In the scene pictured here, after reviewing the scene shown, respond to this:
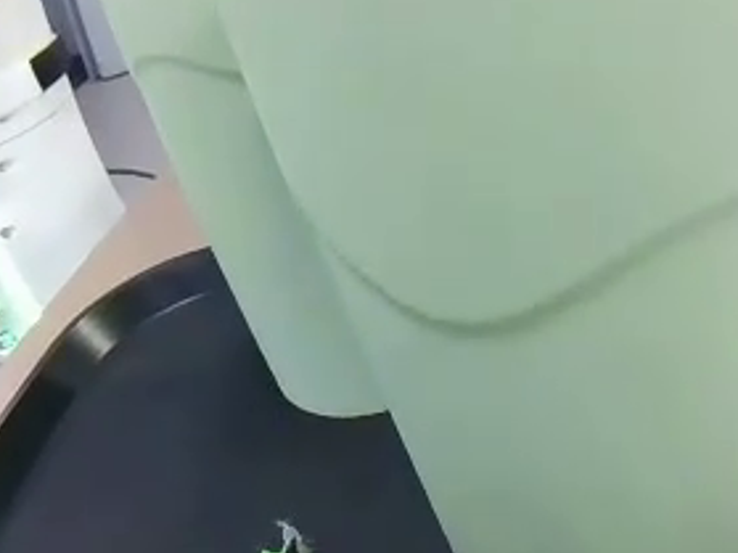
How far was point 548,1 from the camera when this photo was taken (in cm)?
8.4

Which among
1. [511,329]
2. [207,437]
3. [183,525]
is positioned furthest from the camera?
[207,437]

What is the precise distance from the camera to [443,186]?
0.099 m

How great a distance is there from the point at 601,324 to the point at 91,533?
0.200 m

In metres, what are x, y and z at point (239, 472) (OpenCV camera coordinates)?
(-0.038, 0.055, 0.268)

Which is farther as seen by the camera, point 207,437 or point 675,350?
point 207,437

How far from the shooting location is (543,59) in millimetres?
87

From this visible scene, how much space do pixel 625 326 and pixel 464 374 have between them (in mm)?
22

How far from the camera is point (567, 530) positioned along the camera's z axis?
130 millimetres

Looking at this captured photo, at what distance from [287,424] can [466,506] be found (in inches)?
5.73

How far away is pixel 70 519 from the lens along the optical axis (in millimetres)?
269

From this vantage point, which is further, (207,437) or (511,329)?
(207,437)

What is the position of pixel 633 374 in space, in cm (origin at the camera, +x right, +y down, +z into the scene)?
(3.1, 1.2, 11.0)

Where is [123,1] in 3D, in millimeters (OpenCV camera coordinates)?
(-59, -63, 214)

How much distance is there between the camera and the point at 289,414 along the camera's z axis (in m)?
0.284

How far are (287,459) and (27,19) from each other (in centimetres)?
45.1

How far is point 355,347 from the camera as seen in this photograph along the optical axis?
26.2 centimetres

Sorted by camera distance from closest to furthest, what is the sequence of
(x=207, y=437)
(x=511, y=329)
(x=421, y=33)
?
(x=421, y=33) → (x=511, y=329) → (x=207, y=437)

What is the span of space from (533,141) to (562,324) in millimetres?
24

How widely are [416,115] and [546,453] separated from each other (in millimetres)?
50

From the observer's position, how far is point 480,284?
106mm

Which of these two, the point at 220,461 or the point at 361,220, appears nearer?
the point at 361,220

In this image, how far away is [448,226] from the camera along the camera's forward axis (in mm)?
103
